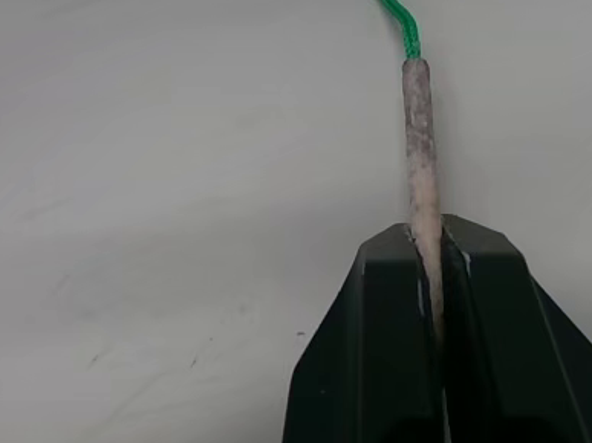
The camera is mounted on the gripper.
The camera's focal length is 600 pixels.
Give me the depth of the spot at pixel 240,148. 10.7 cm
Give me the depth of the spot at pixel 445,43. 10.7 cm
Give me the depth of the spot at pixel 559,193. 9.9 cm
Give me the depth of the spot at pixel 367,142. 10.5 cm
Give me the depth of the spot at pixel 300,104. 10.8 cm
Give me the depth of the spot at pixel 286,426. 6.3 cm
